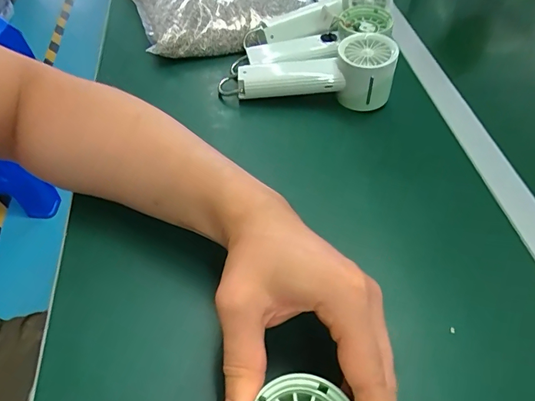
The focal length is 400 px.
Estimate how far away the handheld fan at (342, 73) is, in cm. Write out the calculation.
Endpoints: (222, 79), (388, 96)
Actual span ≈ 18.5 cm
Span in the image = √((388 - 222)² + (96 - 79)²) = 167 px
Distance from the camera = focal length · actual span / span in the image = 400 · 18.5 / 167 = 44.3 cm
